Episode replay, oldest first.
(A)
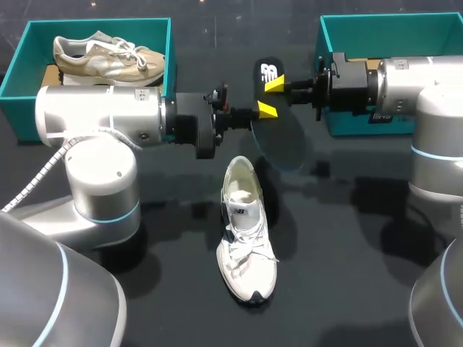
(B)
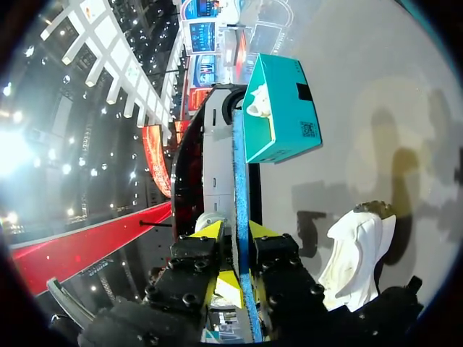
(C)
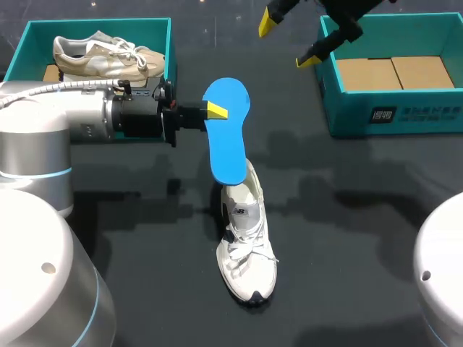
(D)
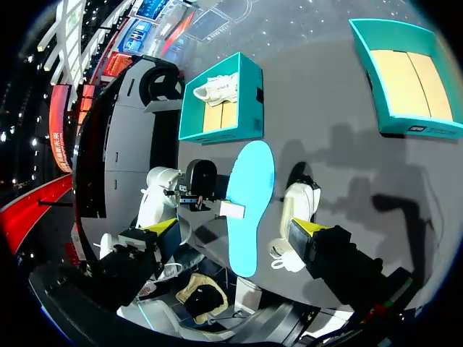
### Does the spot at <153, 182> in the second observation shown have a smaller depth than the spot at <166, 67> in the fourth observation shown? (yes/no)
no

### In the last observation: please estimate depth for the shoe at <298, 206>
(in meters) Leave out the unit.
0.3

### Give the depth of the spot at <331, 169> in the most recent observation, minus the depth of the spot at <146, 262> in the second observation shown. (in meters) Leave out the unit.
-4.9

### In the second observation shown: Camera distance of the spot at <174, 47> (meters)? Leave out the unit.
6.0

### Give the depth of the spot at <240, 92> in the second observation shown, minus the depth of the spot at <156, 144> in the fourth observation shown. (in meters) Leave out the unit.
0.4

